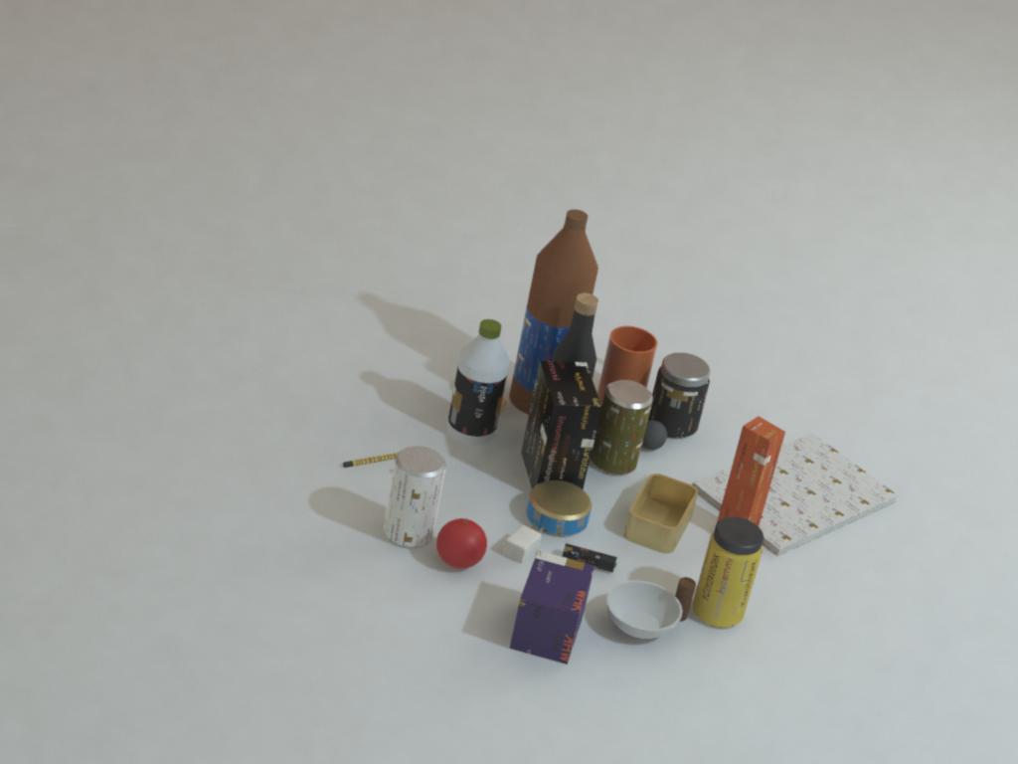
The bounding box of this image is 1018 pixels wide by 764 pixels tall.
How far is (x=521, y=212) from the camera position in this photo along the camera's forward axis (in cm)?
372.0

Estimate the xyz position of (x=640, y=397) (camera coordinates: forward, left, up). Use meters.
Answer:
(3.103, -0.180, -0.021)

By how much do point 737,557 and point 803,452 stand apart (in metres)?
0.45

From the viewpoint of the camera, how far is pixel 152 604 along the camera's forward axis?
2.77m

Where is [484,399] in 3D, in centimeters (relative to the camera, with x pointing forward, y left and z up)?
(311.5, 3.3, -2.4)

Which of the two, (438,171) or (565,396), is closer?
(565,396)

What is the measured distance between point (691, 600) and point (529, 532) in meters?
0.23

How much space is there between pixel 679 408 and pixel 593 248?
52.4 cm

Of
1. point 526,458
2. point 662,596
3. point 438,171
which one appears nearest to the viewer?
point 662,596

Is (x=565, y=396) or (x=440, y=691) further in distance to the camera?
(x=565, y=396)

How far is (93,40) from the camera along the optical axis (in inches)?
156.61

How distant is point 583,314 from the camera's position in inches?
121.22

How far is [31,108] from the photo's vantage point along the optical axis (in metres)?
3.74

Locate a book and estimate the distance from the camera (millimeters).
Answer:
(808, 494), 3169 millimeters

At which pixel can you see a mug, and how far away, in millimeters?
(627,357), 3219 millimeters

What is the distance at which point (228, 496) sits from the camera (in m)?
2.97

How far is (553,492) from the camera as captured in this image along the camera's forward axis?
9.962 ft

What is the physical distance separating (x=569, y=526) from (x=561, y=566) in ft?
0.58

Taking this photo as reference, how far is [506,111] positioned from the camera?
400.8cm
